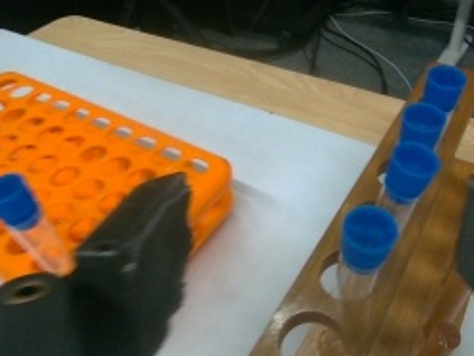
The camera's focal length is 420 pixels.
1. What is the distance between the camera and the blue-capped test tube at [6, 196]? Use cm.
16 centimeters
